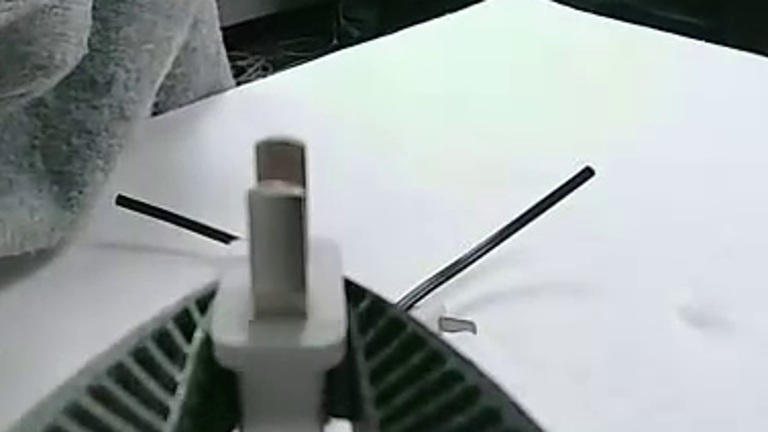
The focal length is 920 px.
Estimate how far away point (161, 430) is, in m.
0.098
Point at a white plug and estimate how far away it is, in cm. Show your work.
Pixel: (280, 302)
Endpoints: (214, 349), (345, 349)
Size in pixels = 345 − 214 = 131 px
Real size ≈ 1.6 cm
Distance from the camera = focal length × real size ÷ size in pixels = 920 × 1.6 ÷ 131 = 11.2 cm
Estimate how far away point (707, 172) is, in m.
0.436
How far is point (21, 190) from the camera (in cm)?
38.7
